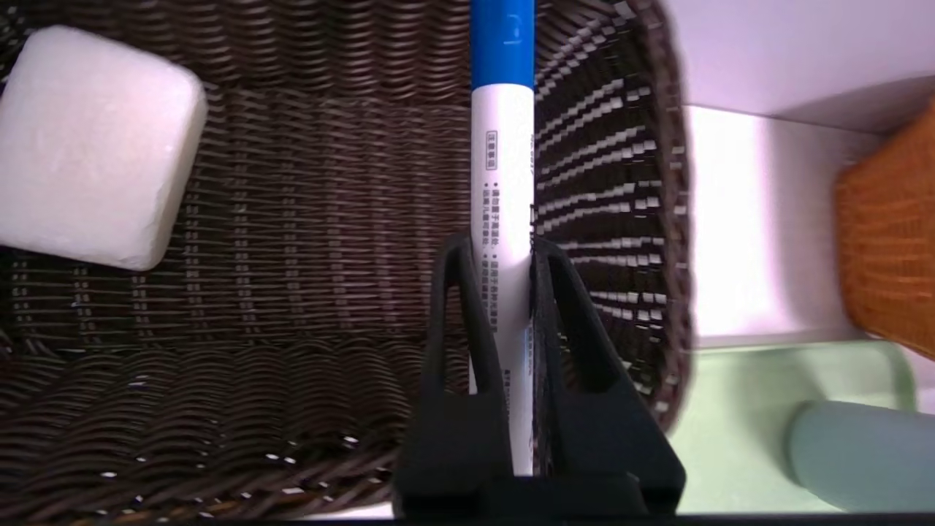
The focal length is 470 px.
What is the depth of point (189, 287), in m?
0.22
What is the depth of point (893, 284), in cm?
30.9
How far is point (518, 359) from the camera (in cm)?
11.5
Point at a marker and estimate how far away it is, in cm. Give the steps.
Position in the image: (501, 169)
Edge pixels: (471, 238), (531, 238)
Size in pixels = 531 − 471 = 60 px
Actual size ≈ 1.5 cm
Depth = focal length × actual size / size in pixels = 470 × 1.5 / 60 = 11.8 cm
